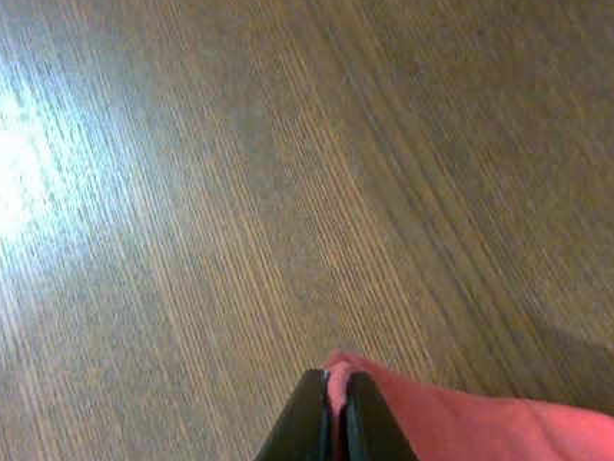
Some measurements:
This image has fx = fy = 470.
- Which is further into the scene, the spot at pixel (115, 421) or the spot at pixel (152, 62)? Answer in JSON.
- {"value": "spot at pixel (152, 62)"}
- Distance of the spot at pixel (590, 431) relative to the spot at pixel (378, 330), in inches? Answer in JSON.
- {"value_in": 3.4}
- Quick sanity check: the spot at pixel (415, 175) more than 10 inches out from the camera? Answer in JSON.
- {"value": false}
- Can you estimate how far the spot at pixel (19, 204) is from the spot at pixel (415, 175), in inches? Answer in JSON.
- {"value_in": 7.1}
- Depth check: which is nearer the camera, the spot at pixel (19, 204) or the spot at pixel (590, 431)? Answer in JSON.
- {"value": "spot at pixel (590, 431)"}
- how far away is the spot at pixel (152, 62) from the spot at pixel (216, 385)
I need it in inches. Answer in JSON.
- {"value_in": 6.0}
